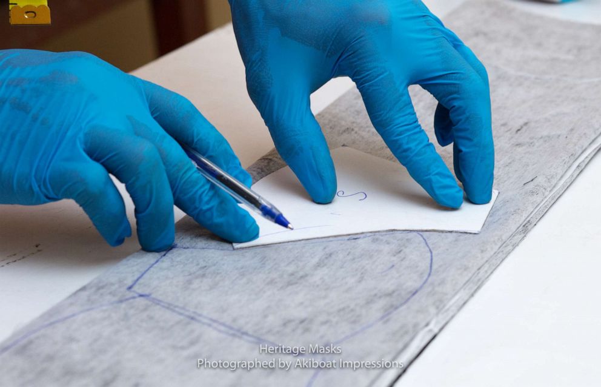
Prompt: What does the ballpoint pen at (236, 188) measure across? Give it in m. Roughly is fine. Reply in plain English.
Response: The breadth of the ballpoint pen at (236, 188) is about 0.01 m.

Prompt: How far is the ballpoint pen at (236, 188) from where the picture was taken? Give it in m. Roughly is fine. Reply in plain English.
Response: The camera sees the ballpoint pen at (236, 188) at a depth of 0.57 m.

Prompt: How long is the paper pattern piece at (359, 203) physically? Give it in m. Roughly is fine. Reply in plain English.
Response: The longest visible dimension of the paper pattern piece at (359, 203) is 0.15 m.

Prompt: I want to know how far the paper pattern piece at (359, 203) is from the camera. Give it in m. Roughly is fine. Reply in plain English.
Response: Looking through the camera, the paper pattern piece at (359, 203) is about 0.62 m away.

